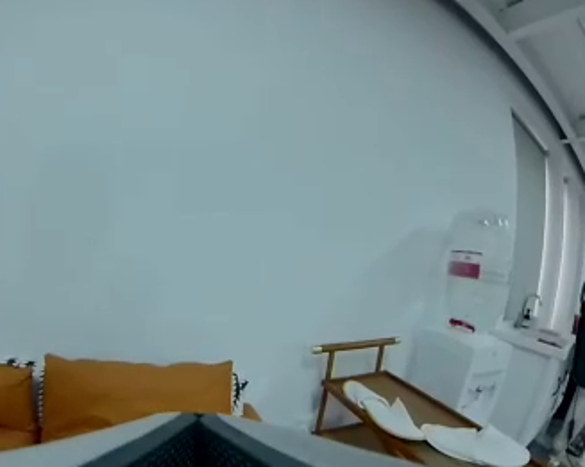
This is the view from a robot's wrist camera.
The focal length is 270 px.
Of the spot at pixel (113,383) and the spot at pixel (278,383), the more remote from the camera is the spot at pixel (278,383).
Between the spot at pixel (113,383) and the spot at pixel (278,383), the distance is five hundred seventy-three millimetres.
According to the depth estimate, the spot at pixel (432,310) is one thousand one hundred seventy-seven millimetres from the camera.
